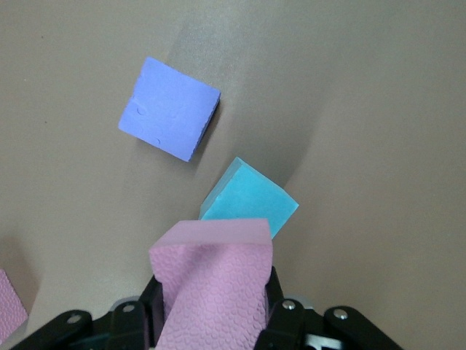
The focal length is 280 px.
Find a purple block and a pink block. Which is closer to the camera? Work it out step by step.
Purple block: at (169, 111), depth ≈ 21.1 cm
Pink block: at (212, 265), depth ≈ 13.6 cm
Comparison: 13.6 < 21.1
Closer: pink block
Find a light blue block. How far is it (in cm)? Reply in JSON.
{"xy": [243, 195], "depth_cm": 22.6}
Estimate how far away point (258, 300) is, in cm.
13.4
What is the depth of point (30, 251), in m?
0.284
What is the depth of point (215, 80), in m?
0.263
